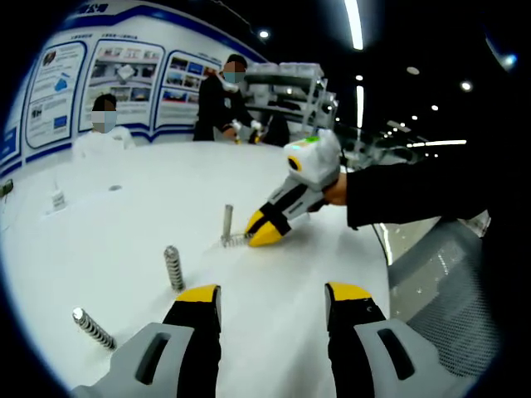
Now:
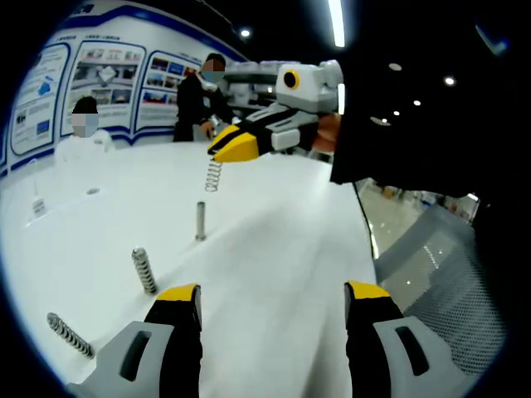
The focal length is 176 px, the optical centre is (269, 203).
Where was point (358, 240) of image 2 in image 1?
[371, 245]
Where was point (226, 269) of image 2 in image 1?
[250, 268]
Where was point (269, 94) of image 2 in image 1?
[288, 94]
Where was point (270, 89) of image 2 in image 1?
[289, 91]
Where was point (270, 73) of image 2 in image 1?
[290, 75]
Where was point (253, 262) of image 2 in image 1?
[276, 263]
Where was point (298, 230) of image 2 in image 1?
[318, 234]
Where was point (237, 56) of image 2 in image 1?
[256, 57]
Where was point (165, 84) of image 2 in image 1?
[185, 84]
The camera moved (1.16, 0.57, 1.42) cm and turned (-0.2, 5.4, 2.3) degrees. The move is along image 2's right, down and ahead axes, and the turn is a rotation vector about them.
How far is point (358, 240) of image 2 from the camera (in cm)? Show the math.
Match in image 1: (371, 245)
Lens distortion: too large to triangulate
Estimated depth ~ 33.3 cm
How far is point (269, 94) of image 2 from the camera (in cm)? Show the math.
Match in image 1: (288, 94)
Lens distortion: too large to triangulate
Estimated depth ~ 336.9 cm
